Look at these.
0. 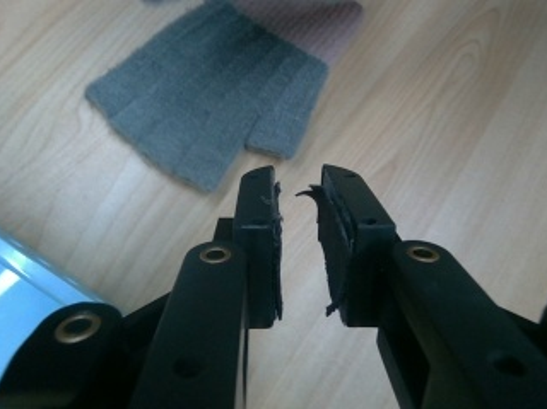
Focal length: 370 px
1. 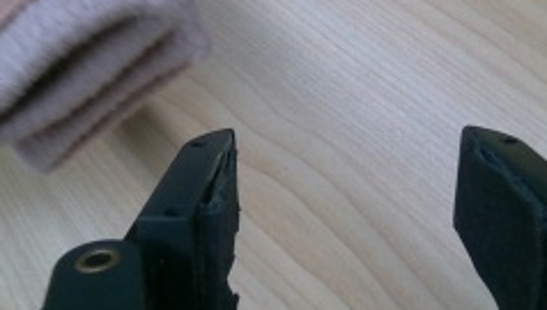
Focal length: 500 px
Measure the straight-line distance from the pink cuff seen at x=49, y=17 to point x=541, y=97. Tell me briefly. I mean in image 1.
Around 18.8 centimeters, point to point.
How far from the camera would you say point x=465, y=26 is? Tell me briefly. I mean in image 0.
Somewhere near 26.3 centimeters.
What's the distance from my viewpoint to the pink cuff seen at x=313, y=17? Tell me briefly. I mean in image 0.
Approximately 23.6 centimeters.
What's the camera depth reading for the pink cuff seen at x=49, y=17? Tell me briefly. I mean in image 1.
Maybe 13.1 centimeters.
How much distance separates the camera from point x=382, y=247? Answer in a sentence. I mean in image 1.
It's roughly 19.4 centimeters from the lens.
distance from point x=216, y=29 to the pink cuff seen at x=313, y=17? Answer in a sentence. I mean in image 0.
That's roughly 6.3 centimeters.
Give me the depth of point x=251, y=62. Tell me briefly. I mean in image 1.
About 23.5 centimeters.
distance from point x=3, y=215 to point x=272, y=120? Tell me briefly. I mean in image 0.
About 14.7 centimeters.
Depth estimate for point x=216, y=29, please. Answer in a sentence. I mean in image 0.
I'd say 22.5 centimeters.
